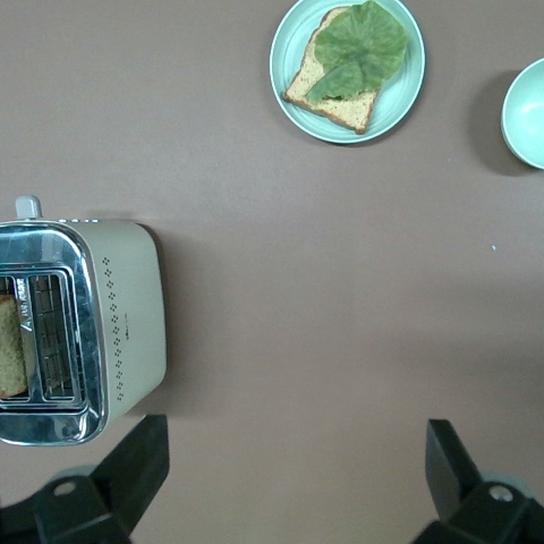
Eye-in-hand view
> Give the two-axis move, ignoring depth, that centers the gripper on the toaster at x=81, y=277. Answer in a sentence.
Jog 250 mm left and 35 mm up.
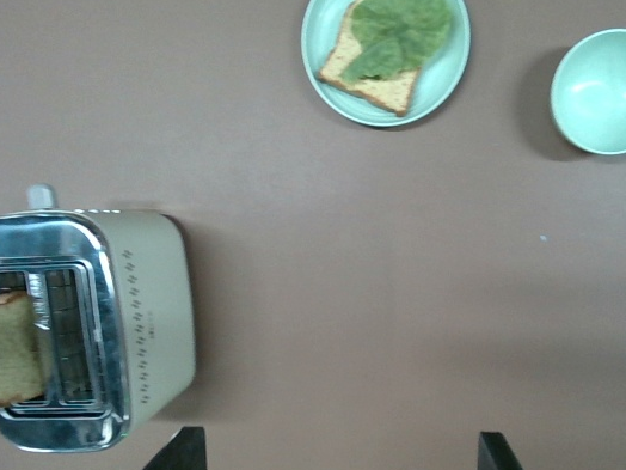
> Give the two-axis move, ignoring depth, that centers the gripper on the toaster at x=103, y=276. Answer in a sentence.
Jog 256 mm left and 41 mm up.
